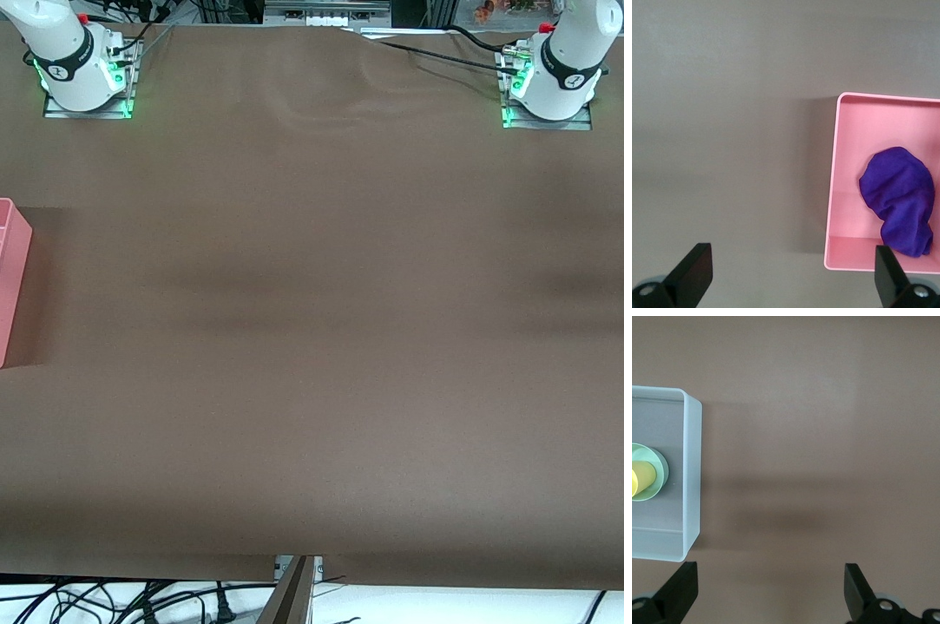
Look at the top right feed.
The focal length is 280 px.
Judging from the image, the cloth at (899, 196) is about 231 millimeters long.
Side to side, the width of the cloth at (899, 196) is about 130 millimeters.
The cloth at (899, 196) lies at roughly 554 millimeters from the camera.
